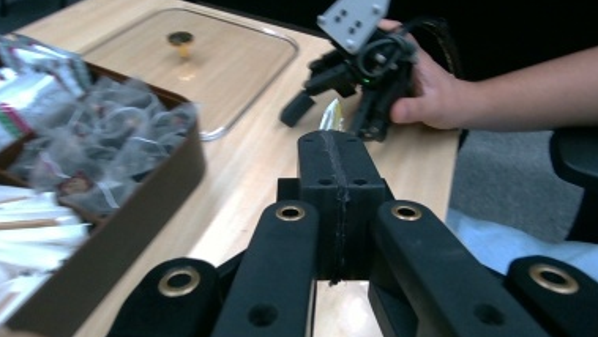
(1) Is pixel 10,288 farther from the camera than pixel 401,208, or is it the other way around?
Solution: Pixel 10,288.
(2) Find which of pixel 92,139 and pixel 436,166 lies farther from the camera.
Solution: Pixel 436,166.
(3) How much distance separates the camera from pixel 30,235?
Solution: 22.1cm.
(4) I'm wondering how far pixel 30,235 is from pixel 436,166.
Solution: 35.1cm.
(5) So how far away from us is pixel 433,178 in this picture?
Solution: 35.0cm.
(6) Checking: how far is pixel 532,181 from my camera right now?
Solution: 113.7cm.
